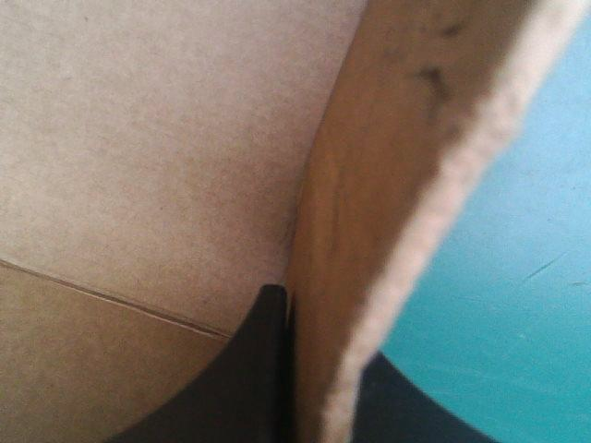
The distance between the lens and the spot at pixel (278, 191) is 6 inches.
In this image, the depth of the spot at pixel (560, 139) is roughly 5 inches.
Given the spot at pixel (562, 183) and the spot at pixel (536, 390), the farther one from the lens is the spot at pixel (536, 390).
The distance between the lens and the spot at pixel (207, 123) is 6 inches.
